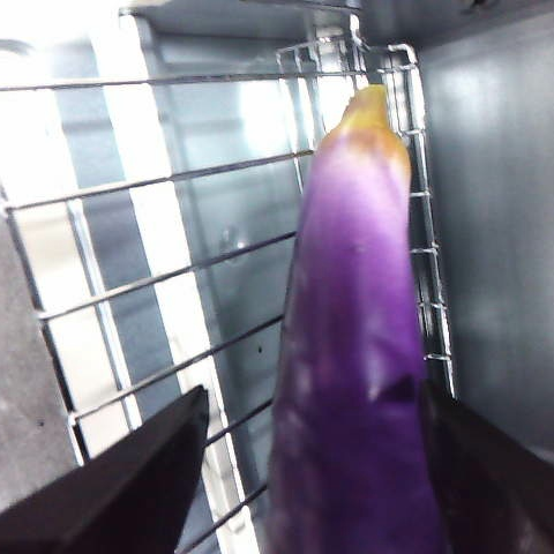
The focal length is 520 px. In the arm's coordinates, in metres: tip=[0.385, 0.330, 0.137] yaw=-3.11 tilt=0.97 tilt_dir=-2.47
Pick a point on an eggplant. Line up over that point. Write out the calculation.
Eggplant: at (347, 478)
Where the gripper would land: (316, 400)
Offset right in the image ≈ 0.000 m
Offset up in the image ≈ -0.016 m
Image right, in the arm's axes = (cos(yaw), sin(yaw)) = (cos(-3.11), sin(-3.11)) = (-1.000, -0.032)
Image up, in the arm's axes = (-sin(yaw), cos(yaw)) = (0.032, -1.000)
Move = offset right × image right + offset up × image up = 0.000 × (-1.000, -0.032) + (-0.016) × (0.032, -1.000) = (-0.001, 0.016) m
Target = tip + move = (0.385, 0.330) + (-0.001, 0.016) = (0.384, 0.346) m
Distance to move = √((-0.001)² + 0.016²) = 0.016 m
Lined up before the move (within 0.02 m)? 0.016 < 0.02, so yes
